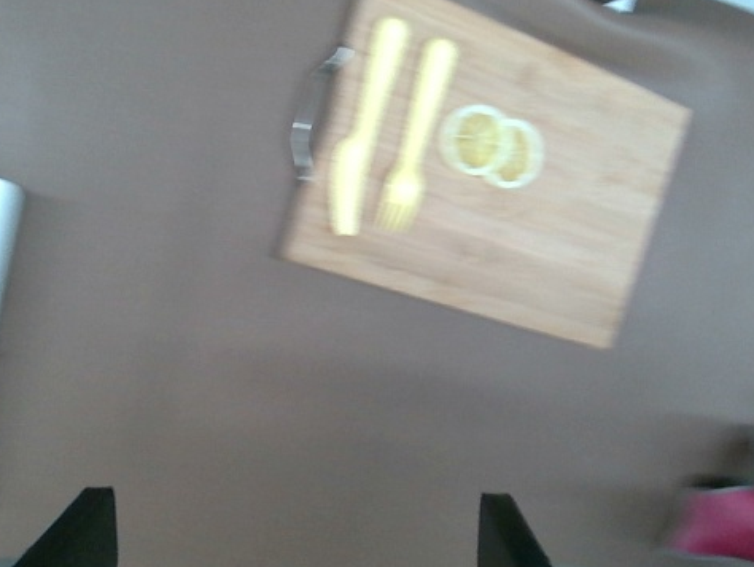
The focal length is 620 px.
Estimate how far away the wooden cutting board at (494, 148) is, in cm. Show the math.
True size ≈ 24.1 cm
Opposite edges: (448, 304), (528, 37)
Size in the image = sqrt((528 - 448)^2 + (304 - 37)^2) = 279 px
Depth = focal length * true size / size in the image = 620 * 24.1 / 279 = 53.6 cm
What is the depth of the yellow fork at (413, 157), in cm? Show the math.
True size ≈ 16.2 cm
Opposite edges: (392, 230), (447, 41)
Size in the image = sqrt((447 - 392)^2 + (230 - 41)^2) = 197 px
Depth = focal length * true size / size in the image = 620 * 16.2 / 197 = 51.0 cm
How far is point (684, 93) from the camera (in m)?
0.59
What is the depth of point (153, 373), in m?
0.50
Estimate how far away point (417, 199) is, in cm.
52.1
